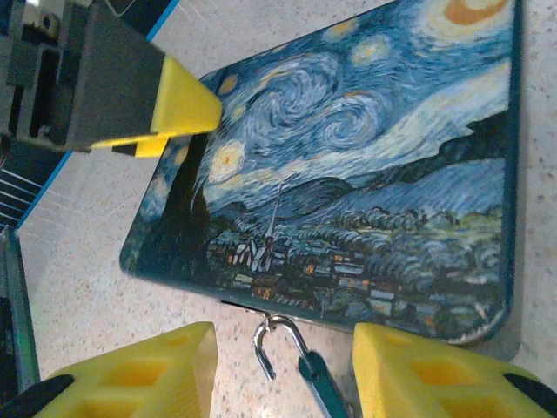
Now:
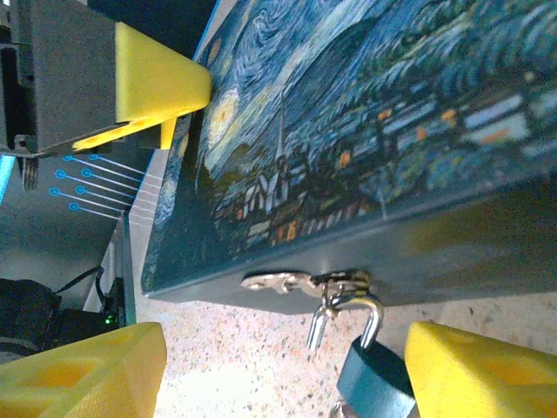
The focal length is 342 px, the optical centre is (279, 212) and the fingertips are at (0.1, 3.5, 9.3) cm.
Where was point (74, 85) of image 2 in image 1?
[115, 95]
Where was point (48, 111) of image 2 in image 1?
[84, 112]
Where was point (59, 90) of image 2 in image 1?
[99, 96]
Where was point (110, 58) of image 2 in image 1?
[154, 81]
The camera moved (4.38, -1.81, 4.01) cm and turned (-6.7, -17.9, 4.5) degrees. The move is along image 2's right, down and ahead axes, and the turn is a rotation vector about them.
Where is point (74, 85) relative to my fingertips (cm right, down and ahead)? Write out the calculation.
In image 1: (115, 95)
Lens distortion: small
Without the rotation = (115, 95) rotated by (6.7, 17.9, -4.5) degrees = (219, 71)
Disparity in x = 219 - 74 = 145 px
Pixels from centre = 219 - 279 = -60 px
Depth = (focal length · move right - pixels from centre · move ahead) / disparity = (342 · 4.38 - (-60) · 4.01) / 145 = (1497.96 - (-240.6)) / 145 = 1738.56 / 145 = 12.0 cm
Right of the camera = (x - centre x) · depth / focal length = (74 - 279) · 12.0 / 342 = -7.2 cm
Down from the camera = (y - centre y) · depth / focal length = (85 - 212) · 12.0 / 342 = -4.5 cm
Offset = (right, down, depth) - fingertips = (-7.2, -4.5, 12.0) - (0.1, 3.5, 9.3) = (-7.3, -8.0, 2.7) cm
Is that point where the fingertips would close? no
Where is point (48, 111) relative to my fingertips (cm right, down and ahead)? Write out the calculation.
In image 1: (84, 112)
Lens distortion: small
Without the rotation = (84, 112) rotated by (6.7, 17.9, -4.5) degrees = (195, 92)
Disparity in x = 195 - 48 = 147 px
Pixels from centre = 195 - 279 = -84 px
Depth = (focal length · move right - pixels from centre · move ahead) / disparity = (342 · 4.38 - (-84) · 4.01) / 147 = (1497.96 - (-336.84)) / 147 = 1834.8 / 147 = 12.5 cm
Right of the camera ≈ -8.6 cm
Down from the camera ≈ -3.7 cm
Offset = (right, down, depth) - fingertips = (-8.6, -3.7, 12.5) - (0.1, 3.5, 9.3) = (-8.7, -7.2, 3.2) cm
Is that point where the fingertips would close? no
